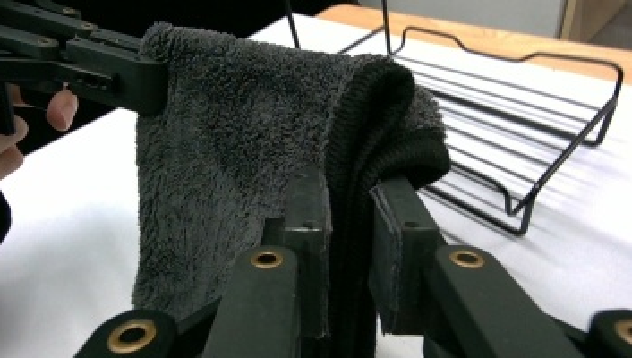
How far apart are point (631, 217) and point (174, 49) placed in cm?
28.1

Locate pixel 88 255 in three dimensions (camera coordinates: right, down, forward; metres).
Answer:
(-0.191, 0.064, 0.322)

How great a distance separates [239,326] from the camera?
52mm

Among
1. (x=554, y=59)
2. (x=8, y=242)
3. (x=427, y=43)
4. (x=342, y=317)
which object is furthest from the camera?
(x=427, y=43)

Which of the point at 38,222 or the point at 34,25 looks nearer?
the point at 34,25

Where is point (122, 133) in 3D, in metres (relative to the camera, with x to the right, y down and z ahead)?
(-0.233, -0.055, 0.461)

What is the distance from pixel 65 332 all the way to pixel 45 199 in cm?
18.1

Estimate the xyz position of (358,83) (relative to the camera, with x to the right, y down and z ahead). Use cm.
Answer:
(1.0, -2.3, 9.4)

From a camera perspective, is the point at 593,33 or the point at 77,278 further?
the point at 593,33

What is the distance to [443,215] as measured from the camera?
27.6cm

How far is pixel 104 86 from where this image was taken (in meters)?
0.17

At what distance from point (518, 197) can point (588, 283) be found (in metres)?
0.07

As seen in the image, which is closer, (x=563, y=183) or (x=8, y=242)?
(x=563, y=183)

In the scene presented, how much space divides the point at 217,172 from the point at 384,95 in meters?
0.08

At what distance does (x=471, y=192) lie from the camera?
0.937 feet

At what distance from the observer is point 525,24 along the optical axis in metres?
1.36

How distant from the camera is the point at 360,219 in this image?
0.10 m

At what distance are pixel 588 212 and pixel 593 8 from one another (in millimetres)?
1468

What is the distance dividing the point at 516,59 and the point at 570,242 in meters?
0.26

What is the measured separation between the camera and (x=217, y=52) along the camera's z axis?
0.499 feet

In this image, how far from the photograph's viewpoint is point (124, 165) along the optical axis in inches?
16.11

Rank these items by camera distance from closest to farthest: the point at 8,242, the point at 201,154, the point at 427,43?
the point at 201,154 → the point at 8,242 → the point at 427,43

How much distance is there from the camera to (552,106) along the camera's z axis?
1.099 feet
